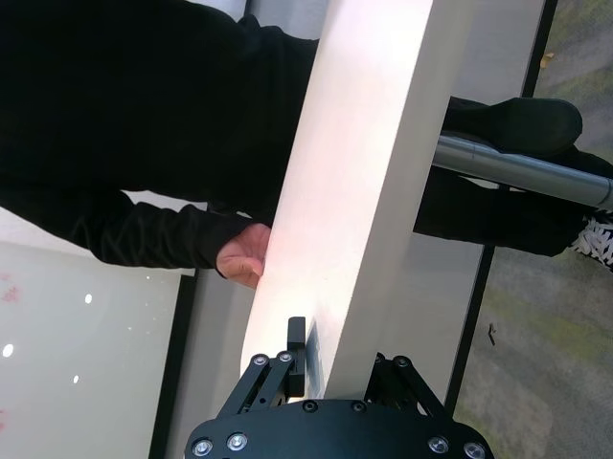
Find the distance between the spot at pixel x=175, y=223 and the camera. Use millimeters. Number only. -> 598
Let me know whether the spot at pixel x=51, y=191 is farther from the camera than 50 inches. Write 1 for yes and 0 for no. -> 0
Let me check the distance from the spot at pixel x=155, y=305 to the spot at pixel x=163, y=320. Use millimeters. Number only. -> 58
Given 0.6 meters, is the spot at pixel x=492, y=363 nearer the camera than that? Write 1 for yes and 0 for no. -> 0
